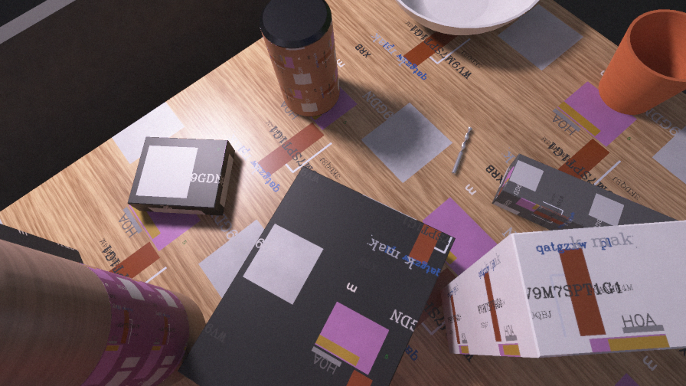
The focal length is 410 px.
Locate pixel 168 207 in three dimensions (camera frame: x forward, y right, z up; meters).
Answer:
(0.417, -0.179, -0.014)

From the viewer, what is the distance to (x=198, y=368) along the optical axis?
0.32 m

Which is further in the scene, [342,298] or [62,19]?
[62,19]

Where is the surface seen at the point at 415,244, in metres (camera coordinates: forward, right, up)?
(0.349, 0.062, -0.044)

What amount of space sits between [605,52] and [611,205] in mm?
214

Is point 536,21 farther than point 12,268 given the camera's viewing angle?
Yes

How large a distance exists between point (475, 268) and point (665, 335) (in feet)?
0.34

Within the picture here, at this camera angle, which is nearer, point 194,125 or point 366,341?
point 366,341

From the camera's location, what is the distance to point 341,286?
34.0 centimetres

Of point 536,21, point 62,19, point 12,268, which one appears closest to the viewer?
point 12,268

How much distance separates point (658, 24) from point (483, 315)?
0.37m

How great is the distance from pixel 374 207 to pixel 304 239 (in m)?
0.07

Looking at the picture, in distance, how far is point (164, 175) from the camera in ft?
1.39

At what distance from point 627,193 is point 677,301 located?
277 millimetres

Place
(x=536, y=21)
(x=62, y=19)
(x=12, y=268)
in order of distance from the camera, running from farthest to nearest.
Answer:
(x=536, y=21) → (x=62, y=19) → (x=12, y=268)

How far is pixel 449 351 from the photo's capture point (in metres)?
0.37

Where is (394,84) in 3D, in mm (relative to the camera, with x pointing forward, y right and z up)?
(478, 61, 127)

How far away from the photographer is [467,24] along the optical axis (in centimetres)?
49.8

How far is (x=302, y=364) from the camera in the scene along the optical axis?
1.051ft

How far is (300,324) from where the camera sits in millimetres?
331

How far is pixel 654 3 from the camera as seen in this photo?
143.1 cm

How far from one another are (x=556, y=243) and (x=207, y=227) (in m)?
0.34

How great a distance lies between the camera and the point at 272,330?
331mm
